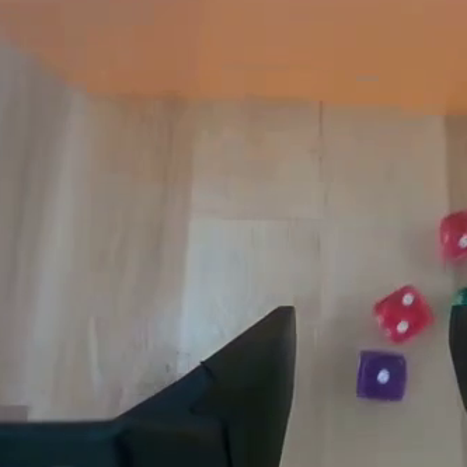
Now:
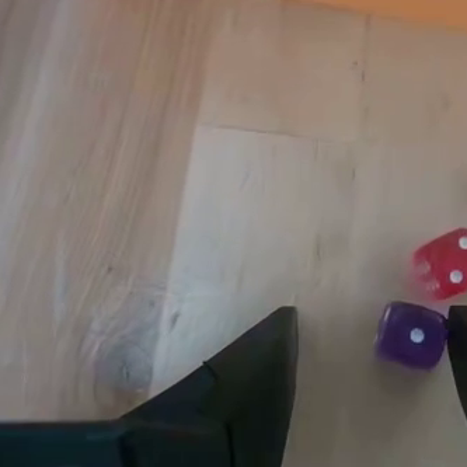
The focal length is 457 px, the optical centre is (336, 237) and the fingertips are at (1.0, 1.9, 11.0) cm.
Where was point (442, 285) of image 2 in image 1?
[393, 333]
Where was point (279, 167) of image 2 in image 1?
[259, 245]
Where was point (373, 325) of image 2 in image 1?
[349, 371]
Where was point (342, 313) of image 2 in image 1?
[322, 362]
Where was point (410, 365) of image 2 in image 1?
[382, 399]
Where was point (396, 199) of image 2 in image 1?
[355, 262]
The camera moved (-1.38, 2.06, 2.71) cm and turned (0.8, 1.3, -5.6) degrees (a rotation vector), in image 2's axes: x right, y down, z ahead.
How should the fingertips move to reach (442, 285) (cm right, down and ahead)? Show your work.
Same point in image 1: (393, 333)
Lens distortion: small
Without the rotation = (393, 333) rotated by (-0.8, -1.3, 5.6) degrees = (373, 344)
Disparity in x = 373 - 442 = -69 px
Pixels from centre = 373 - 336 = 37 px
Depth = (focal length * move right - pixels from centre * move ahead) / disparity = (457 * (-1.38) - 37 * 2.71) / (-69) = (-630.66 - 100.27) / (-69) = -730.93 / (-69) = 10.6 cm
Right of the camera = (x - centre x) * depth / focal length = (442 - 336) * 10.6 / 457 = 2.5 cm
Down from the camera = (y - centre y) * depth / focal length = (285 - 237) * 10.6 / 457 = 1.1 cm
From the fingertips = (right, down, depth) - fingertips = (2.5, 1.1, 10.6) - (1.0, 1.9, 11.0) = (1.5, -0.8, -0.4) cm
Would closing now pinch that exact spot? yes
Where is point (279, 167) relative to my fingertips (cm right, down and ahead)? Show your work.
Same point in image 1: (259, 245)
Lens distortion: small
Without the rotation = (259, 245) rotated by (-0.8, -1.3, 5.6) degrees = (248, 243)
Disparity in y = 243 - 167 = 76 px
Pixels from centre = 243 - 237 = 6 px
Depth = (focal length * move down - pixels from centre * move ahead) / disparity = (457 * 2.06 - 6 * 2.71) / 76 = (941.42 - 16.26) / 76 = 925.16 / 76 = 12.2 cm
Right of the camera = (x - centre x) * depth / focal length = (279 - 336) * 12.2 / 457 = -1.5 cm
Down from the camera = (y - centre y) * depth / focal length = (167 - 237) * 12.2 / 457 = -1.9 cm
From the fingertips = (right, down, depth) - fingertips = (-1.5, -1.9, 12.2) - (1.0, 1.9, 11.0) = (-2.5, -3.8, 1.2) cm
Would closing now pinch that exact spot? no
